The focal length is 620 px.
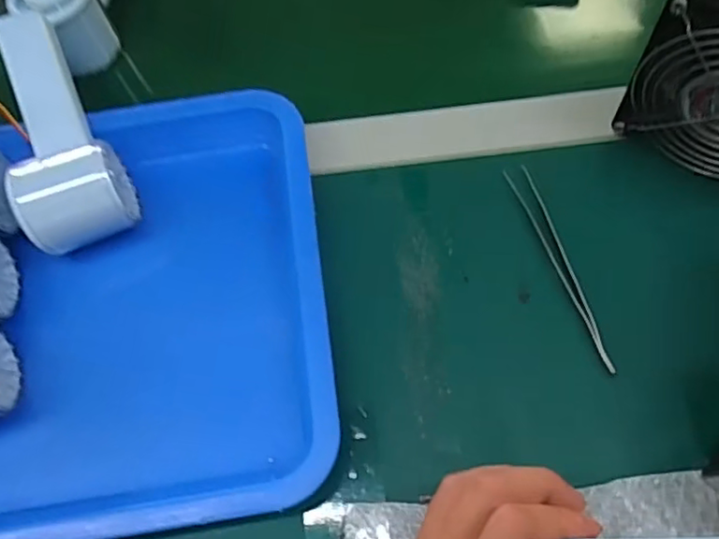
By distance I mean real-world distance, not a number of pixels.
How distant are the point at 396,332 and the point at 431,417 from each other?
2.15 inches

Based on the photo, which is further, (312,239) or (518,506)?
(312,239)

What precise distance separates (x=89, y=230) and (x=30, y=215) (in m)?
0.032

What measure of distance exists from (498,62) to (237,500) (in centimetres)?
77.7

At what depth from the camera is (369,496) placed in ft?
1.106

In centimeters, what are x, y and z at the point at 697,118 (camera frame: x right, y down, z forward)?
(20.4, -9.1, 36.1)

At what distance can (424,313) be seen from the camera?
1.229ft

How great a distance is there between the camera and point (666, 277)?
419 millimetres

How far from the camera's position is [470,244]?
38.8 centimetres

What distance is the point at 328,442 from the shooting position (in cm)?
32.2

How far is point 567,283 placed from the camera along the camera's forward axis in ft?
1.208

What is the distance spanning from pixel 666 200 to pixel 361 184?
0.685 feet

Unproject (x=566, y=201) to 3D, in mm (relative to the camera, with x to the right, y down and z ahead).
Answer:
(148, -48, 431)

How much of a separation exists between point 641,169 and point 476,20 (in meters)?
0.581

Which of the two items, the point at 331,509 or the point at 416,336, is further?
the point at 416,336

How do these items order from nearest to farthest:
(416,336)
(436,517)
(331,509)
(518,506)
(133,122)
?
1. (518,506)
2. (436,517)
3. (331,509)
4. (416,336)
5. (133,122)

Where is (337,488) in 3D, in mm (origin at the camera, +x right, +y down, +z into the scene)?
(-12, 121, 340)

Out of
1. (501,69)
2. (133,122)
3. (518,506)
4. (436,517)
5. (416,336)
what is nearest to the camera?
(518,506)

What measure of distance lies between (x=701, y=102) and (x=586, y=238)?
4.70 inches

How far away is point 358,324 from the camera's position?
14.74 inches

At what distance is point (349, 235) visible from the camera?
398 millimetres

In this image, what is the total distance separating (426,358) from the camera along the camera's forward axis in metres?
0.363

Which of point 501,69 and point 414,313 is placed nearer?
point 414,313
